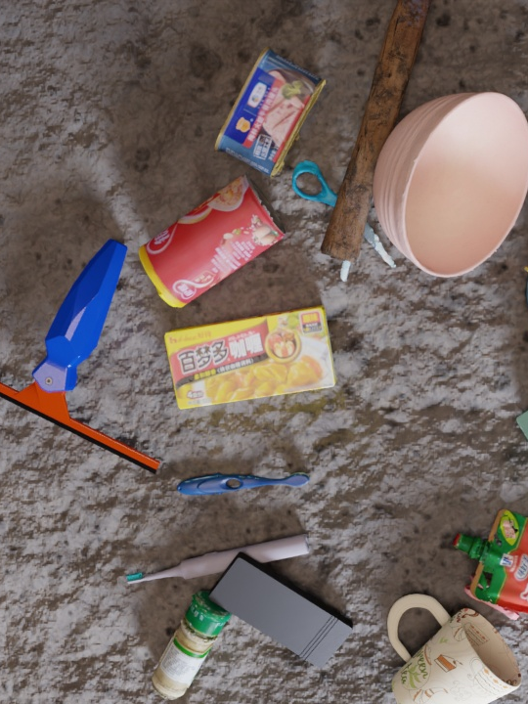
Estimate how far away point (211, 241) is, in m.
0.775
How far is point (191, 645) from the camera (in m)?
0.866
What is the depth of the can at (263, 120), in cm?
78.9
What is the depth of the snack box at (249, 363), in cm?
84.0
